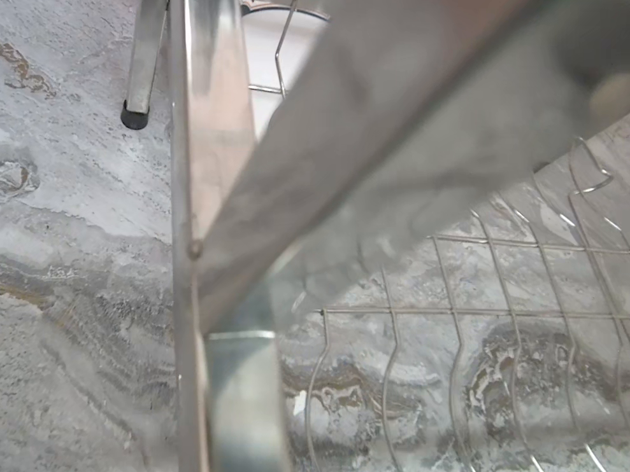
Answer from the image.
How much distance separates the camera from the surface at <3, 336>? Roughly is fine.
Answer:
approximately 16 cm
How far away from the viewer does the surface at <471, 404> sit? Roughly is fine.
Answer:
approximately 27 cm
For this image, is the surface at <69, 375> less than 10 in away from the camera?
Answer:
yes
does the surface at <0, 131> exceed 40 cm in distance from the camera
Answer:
no
